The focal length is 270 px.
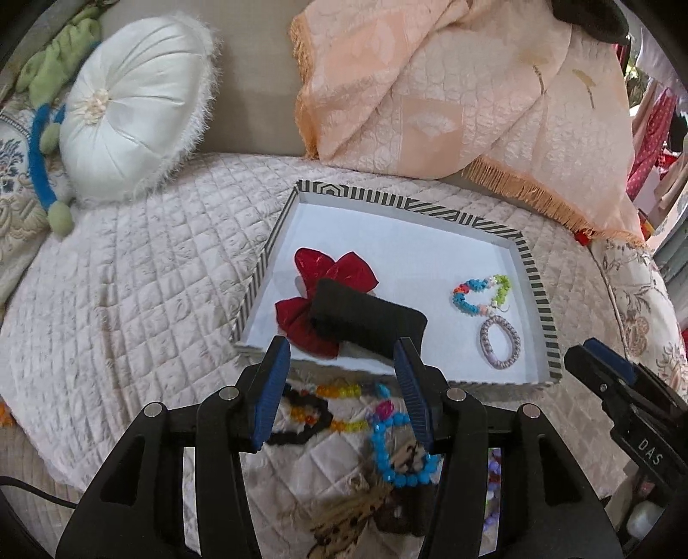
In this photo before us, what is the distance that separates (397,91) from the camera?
0.33 m

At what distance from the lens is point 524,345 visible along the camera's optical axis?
25.2 cm

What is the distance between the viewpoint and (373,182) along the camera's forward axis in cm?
40.2

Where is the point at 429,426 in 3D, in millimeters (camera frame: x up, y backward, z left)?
(-43, -67, -26)

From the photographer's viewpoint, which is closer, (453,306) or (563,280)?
(453,306)

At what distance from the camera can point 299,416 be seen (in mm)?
194

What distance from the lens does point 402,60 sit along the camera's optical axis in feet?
0.94

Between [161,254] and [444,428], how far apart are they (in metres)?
0.35

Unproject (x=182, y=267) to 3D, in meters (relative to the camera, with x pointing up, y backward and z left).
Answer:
(0.018, -0.276, 0.189)

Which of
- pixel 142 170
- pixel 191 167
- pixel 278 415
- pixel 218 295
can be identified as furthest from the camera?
pixel 191 167

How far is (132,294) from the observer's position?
24.4cm

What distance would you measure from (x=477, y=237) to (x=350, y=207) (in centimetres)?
18.7

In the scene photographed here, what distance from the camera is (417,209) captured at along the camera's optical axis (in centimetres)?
33.0

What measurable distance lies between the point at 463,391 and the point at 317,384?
6.26 inches

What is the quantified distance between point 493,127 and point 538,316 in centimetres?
28.8

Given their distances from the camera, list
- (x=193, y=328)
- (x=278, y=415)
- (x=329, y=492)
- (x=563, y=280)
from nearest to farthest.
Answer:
(x=329, y=492), (x=278, y=415), (x=193, y=328), (x=563, y=280)

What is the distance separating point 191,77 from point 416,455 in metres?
0.54

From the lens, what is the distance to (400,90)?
0.33m

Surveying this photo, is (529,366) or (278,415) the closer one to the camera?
(278,415)

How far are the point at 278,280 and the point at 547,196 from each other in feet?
1.69

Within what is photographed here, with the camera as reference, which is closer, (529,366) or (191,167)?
(529,366)

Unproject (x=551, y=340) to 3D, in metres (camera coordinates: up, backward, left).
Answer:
(-0.066, -0.226, -0.241)

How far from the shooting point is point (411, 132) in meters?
0.37
